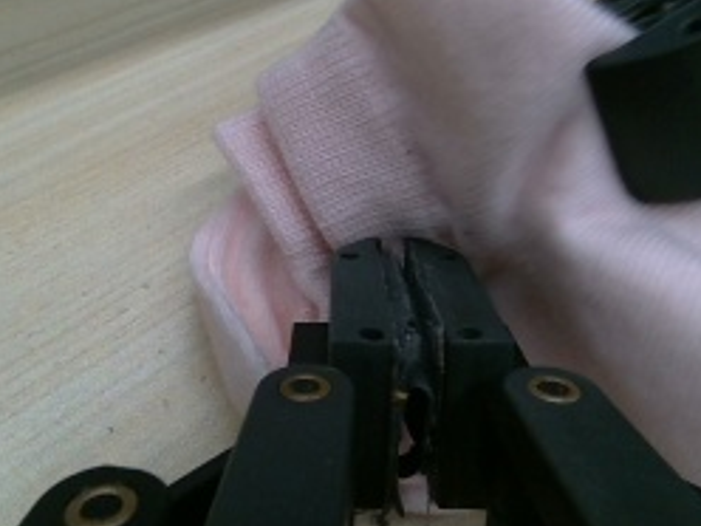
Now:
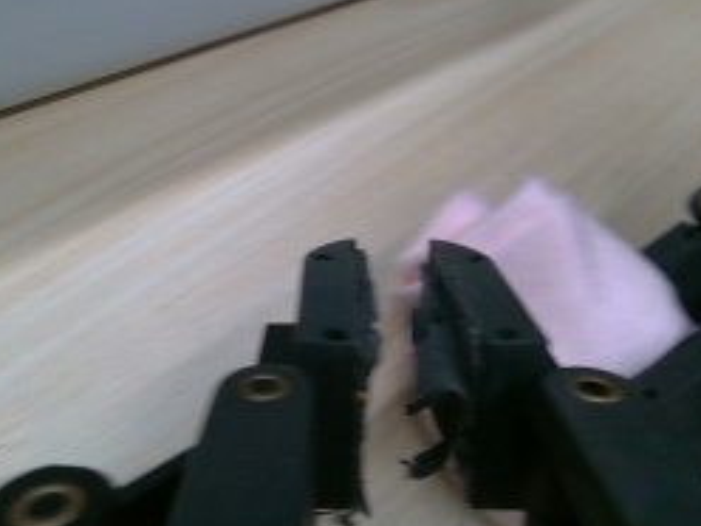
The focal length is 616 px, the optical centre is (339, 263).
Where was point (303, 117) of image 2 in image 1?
[184, 27]
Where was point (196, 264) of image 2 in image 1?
[28, 176]
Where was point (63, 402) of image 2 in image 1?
out of view
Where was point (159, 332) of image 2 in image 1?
out of view
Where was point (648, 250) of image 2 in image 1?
moved
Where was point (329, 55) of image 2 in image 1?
out of view
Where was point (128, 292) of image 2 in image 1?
out of view
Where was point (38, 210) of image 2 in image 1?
out of view
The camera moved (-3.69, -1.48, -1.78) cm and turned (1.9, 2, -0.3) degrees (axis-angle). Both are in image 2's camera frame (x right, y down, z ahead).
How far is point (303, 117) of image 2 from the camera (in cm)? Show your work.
In image 1: (184, 27)
Lens distortion: small
Corrected for the turn = (184, 27) rotated by (-1.9, -2, 0.3) degrees = (164, 47)
Shift in x = 164 - 303 = -139 px
Pixels from centre = 164 - 339 = -175 px
Depth = (focal length * move right - pixels from centre * move ahead) / shift = (616 * (-3.69) - (-175) * (-1.78)) / (-139) = (-2273.04 - 311.5) / (-139) = -2584.54 / (-139) = 18.6 cm
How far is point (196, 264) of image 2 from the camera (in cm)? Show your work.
In image 1: (28, 176)
Lens distortion: small
Corrected for the turn = (28, 176) rotated by (-1.9, -2, 0.3) degrees = (2, 194)
Shift in x = 2 - 196 = -194 px
Pixels from centre = 2 - 339 = -337 px
Depth = (focal length * move right - pixels from centre * move ahead) / shift = (616 * (-3.69) - (-337) * (-1.78)) / (-194) = (-2273.04 - 599.86) / (-194) = -2872.9 / (-194) = 14.8 cm
